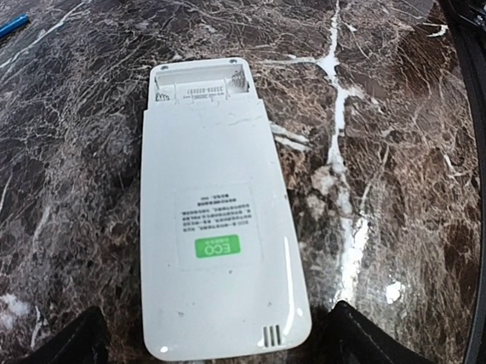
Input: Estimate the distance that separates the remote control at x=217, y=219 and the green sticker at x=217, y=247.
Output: approx. 1.0cm
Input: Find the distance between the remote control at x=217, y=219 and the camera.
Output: approx. 9.9cm
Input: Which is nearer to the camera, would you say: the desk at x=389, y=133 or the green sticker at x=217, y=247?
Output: the green sticker
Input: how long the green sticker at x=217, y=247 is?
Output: approx. 1.4cm
